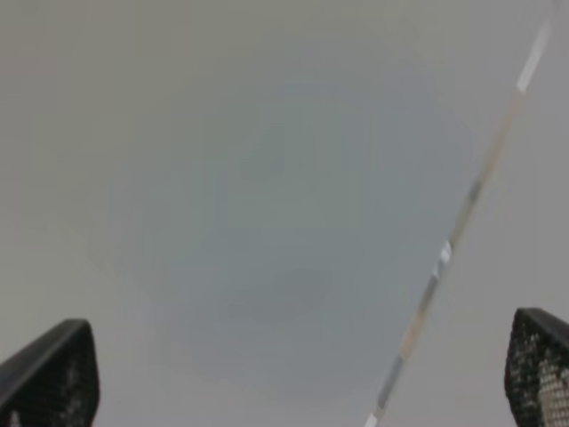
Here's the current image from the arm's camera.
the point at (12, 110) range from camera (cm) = 27.3
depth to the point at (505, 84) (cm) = 33.0
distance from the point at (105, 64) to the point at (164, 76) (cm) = 2.9
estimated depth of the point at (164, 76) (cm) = 28.4
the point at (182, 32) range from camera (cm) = 28.2
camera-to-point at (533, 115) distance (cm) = 33.9
